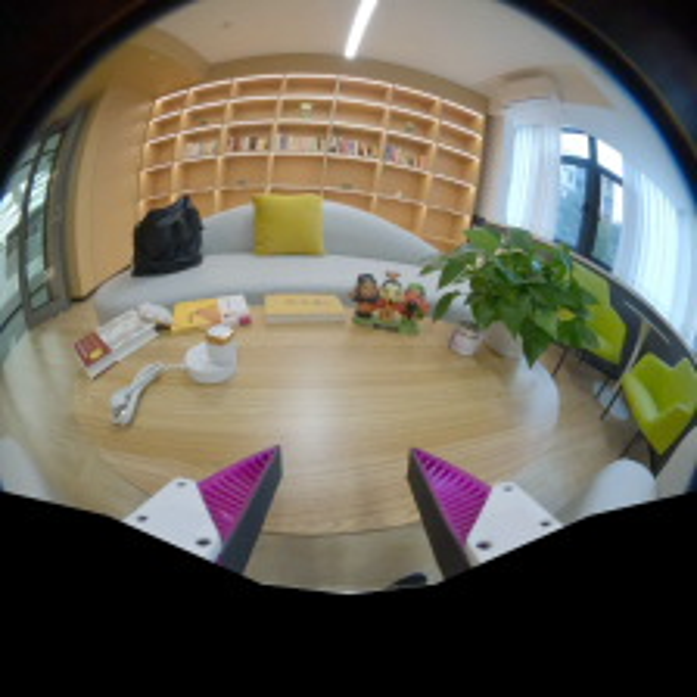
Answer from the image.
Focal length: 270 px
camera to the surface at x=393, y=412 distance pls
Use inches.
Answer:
17.3 in.
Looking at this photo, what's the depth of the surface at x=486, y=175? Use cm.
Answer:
251.0 cm.
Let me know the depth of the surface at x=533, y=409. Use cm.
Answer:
47.4 cm.
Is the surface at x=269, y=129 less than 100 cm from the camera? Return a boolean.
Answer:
False
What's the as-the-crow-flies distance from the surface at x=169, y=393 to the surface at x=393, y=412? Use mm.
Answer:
387 mm.
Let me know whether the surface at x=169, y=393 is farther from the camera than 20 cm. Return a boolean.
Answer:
True
